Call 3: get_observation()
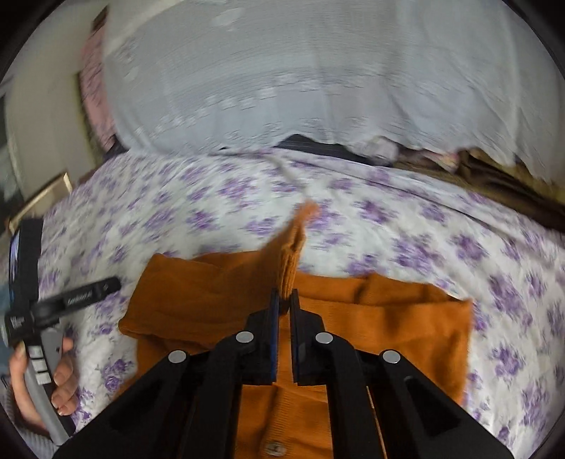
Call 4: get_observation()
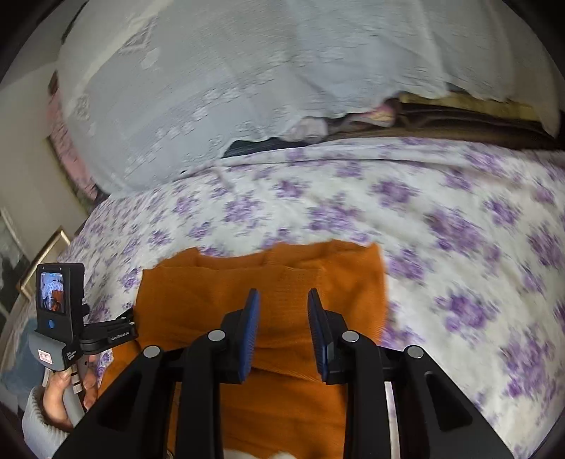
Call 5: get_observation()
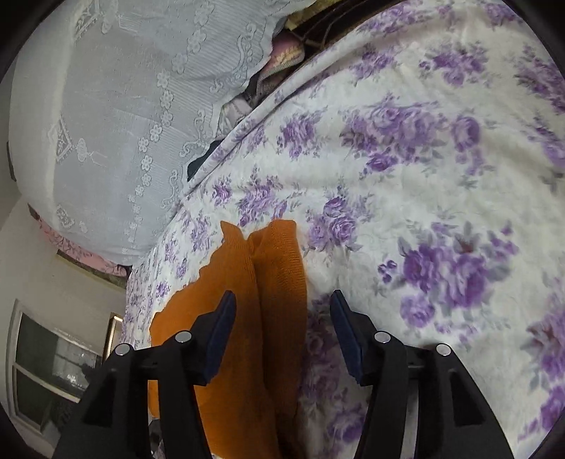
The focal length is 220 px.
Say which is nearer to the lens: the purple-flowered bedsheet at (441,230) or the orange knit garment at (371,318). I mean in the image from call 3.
The orange knit garment is closest.
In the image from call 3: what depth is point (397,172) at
Depth: 342 mm.
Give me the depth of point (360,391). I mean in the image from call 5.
I'd estimate 77 mm.
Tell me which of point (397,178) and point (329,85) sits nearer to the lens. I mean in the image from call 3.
Point (397,178) is nearer the lens.
